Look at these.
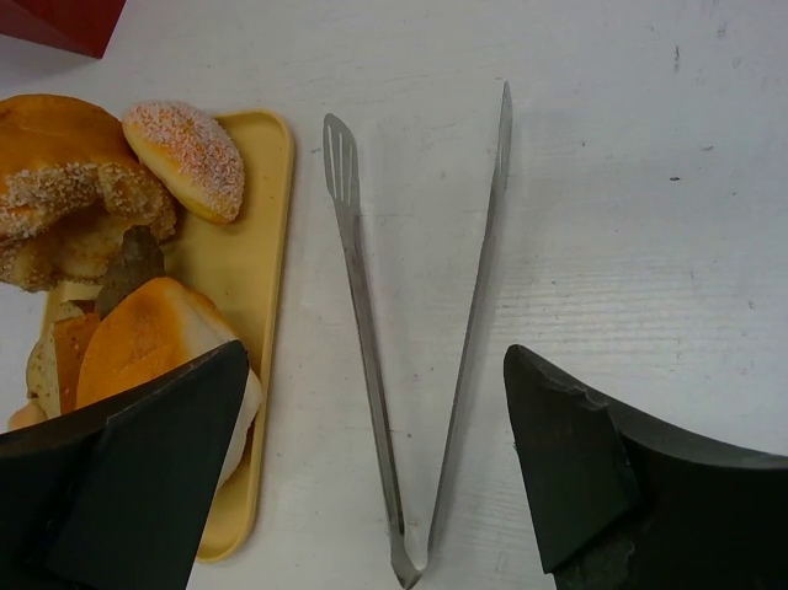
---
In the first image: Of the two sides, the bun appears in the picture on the left.
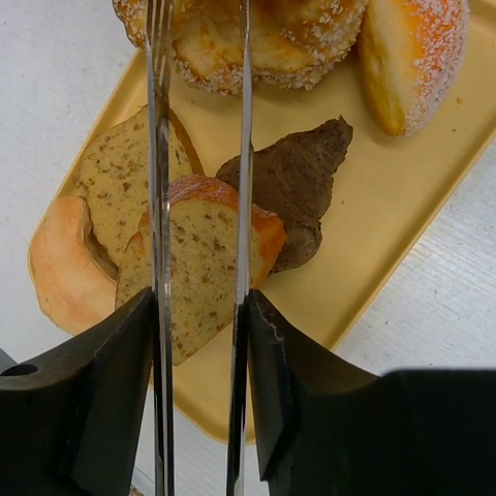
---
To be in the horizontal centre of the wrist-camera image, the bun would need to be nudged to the left.
